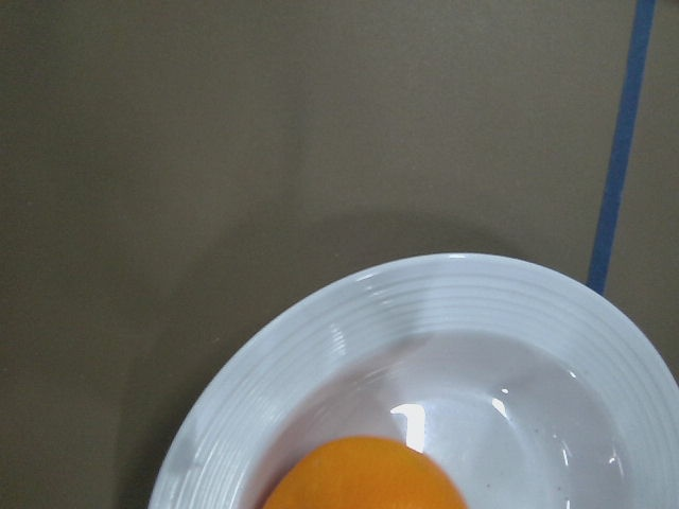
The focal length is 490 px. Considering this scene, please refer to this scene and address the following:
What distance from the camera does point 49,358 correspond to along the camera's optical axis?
0.185 metres

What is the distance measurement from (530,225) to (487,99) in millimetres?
60

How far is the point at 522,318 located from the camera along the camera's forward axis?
190 millimetres

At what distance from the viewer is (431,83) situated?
0.689 feet

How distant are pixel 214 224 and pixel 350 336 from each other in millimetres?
70

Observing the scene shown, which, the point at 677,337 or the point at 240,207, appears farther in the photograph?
the point at 677,337

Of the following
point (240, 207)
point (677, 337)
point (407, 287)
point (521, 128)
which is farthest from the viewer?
point (677, 337)

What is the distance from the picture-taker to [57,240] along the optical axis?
0.184 metres

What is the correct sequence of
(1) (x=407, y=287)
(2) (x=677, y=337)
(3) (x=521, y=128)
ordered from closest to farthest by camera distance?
(1) (x=407, y=287) < (3) (x=521, y=128) < (2) (x=677, y=337)

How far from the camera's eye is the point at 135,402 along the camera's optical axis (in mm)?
191

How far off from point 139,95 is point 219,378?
110 mm

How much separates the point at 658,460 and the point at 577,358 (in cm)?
6.0

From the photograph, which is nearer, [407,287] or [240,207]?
[407,287]

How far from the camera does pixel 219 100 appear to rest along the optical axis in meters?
0.193

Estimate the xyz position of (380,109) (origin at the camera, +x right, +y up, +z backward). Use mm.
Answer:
(17, 62, -206)

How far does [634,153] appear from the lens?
232 mm

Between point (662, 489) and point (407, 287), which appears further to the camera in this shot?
point (662, 489)

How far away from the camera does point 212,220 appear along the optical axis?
0.638ft

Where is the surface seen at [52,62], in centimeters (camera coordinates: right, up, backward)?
(-10.5, 7.1, -18.0)

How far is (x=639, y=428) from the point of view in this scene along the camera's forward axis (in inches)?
8.01

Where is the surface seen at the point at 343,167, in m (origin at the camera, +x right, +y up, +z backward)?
(0.002, 0.037, -0.204)

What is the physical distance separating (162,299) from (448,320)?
0.110m

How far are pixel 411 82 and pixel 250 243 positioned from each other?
0.313ft
